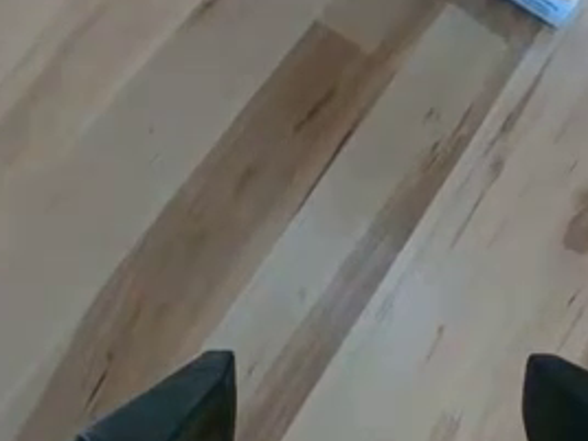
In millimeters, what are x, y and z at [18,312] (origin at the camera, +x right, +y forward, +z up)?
(-101, 265, -34)

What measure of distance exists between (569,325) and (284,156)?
14.1 centimetres

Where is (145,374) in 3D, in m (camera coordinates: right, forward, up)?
(-0.055, 0.265, -0.057)

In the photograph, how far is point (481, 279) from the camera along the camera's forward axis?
29.6 centimetres

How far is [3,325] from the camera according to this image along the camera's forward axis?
0.26 m

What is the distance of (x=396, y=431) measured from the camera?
0.27 m

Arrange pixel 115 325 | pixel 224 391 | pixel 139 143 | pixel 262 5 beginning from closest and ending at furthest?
pixel 224 391 → pixel 115 325 → pixel 139 143 → pixel 262 5

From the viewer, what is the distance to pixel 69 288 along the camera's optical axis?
0.887 ft

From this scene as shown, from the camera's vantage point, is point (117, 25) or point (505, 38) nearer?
point (117, 25)

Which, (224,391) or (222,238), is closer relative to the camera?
(224,391)

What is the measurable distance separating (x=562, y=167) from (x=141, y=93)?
0.19 meters

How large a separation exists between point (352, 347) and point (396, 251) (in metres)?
0.04

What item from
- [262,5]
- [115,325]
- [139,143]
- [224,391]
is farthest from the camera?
[262,5]

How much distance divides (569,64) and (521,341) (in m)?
0.14

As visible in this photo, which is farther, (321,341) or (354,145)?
(354,145)

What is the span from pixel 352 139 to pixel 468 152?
2.08 inches

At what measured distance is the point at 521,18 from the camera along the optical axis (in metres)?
0.34

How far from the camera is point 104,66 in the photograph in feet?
0.99

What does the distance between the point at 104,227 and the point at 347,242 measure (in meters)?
0.10

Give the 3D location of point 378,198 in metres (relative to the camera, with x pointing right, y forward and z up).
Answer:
(0.036, 0.301, 0.009)

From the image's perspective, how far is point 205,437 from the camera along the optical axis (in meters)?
0.09

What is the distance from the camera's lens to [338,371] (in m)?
0.28

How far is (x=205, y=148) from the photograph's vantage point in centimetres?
29.6
